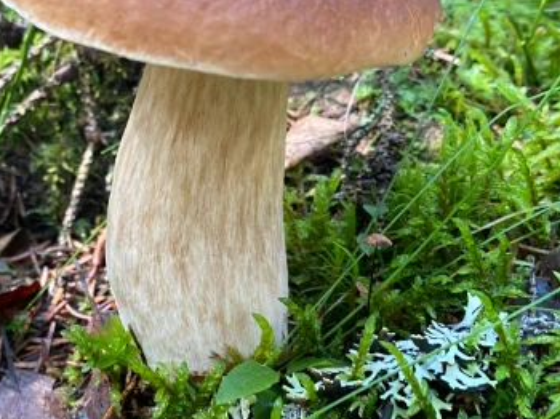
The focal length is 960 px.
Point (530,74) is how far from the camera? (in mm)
Estimated at 322 mm.

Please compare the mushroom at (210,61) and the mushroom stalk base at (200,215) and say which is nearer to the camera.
It's the mushroom.

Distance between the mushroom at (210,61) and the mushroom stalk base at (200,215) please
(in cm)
That's roughly 5.6 cm.

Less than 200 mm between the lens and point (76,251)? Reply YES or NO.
NO.

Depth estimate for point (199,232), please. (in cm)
About 23.5 cm from the camera.

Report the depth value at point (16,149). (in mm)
Its depth is about 332 mm.

